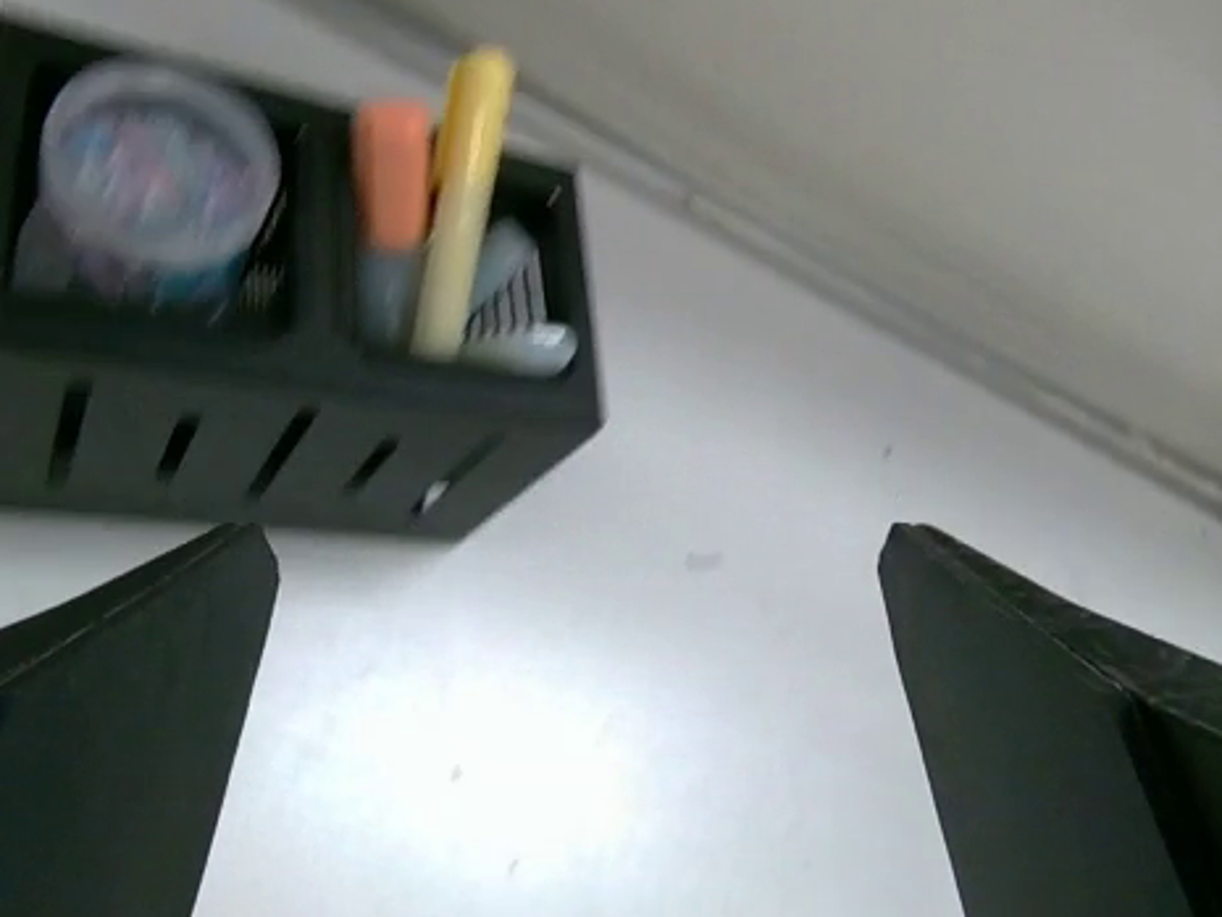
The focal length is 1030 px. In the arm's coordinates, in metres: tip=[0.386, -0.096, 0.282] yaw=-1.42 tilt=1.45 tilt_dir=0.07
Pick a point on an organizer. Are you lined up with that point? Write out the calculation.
Organizer: pixel (253, 411)
Spot straight below the gripper: (199, 825)
Error right in the image ≈ -0.024 m, ignoring height (the point only appears right of the landing spot because of the viewpoint)
Error up in the image ≈ 0.099 m
Image right, in the arm's axes = (cos(yaw), sin(yaw)) = (cos(-1.42), sin(-1.42)) = (0.150, -0.989)
Image up, in the arm's axes = (-sin(yaw), cos(yaw)) = (0.989, 0.150)
Move = error right × image right + error up × image up = -0.024 × (0.150, -0.989) + 0.099 × (0.989, 0.150) = (0.094, 0.039) m
Goal = tip + move = (0.386, -0.096) + (0.094, 0.039) = (0.480, -0.057) m
Distance to move = √(0.094² + 0.039²) = 0.102 m
Lined up (within 0.02 m)? 0.102 ≥ 0.02, so no
